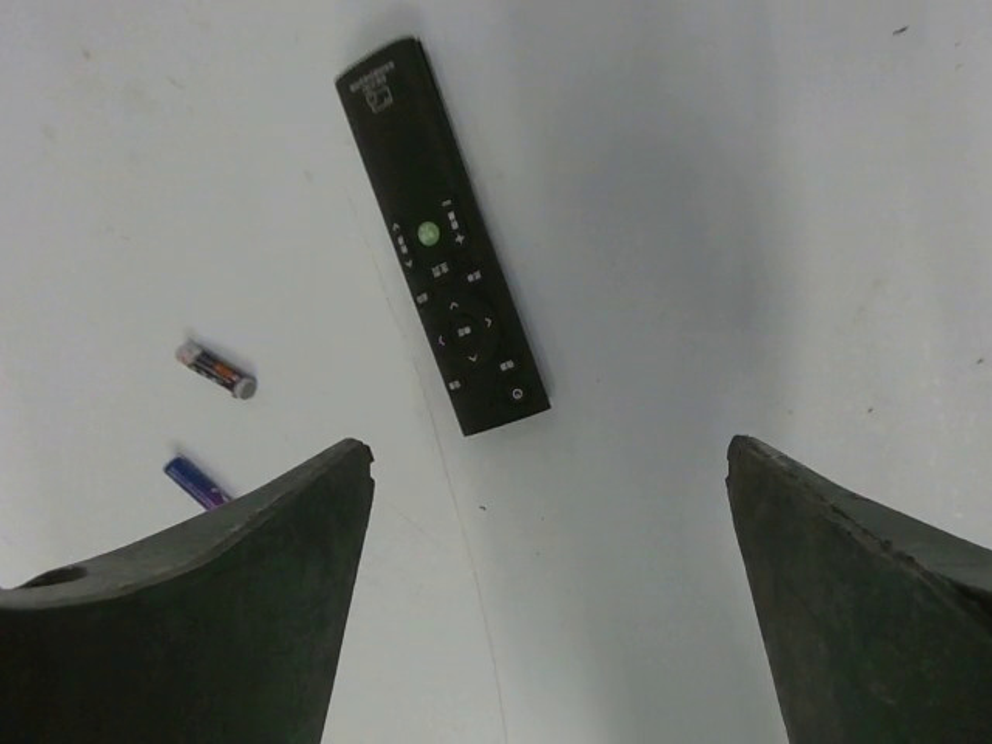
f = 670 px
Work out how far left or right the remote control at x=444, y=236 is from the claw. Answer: left: 41 millimetres
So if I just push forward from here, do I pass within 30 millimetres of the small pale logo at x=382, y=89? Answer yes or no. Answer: no
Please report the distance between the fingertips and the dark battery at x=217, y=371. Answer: ~226 millimetres
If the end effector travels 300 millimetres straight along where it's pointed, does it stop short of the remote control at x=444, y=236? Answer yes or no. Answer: no
